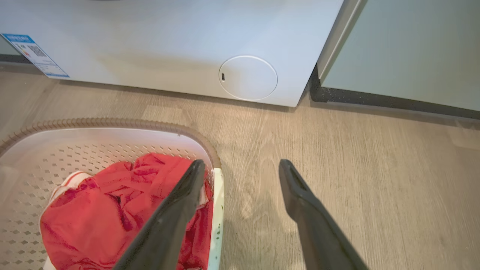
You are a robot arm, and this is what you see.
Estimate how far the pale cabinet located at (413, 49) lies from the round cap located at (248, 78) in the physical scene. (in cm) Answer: 25.8 cm
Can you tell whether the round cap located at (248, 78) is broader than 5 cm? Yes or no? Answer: yes
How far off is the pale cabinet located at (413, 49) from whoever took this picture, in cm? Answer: 26.4 cm
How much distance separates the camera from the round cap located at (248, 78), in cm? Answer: 34.8 cm
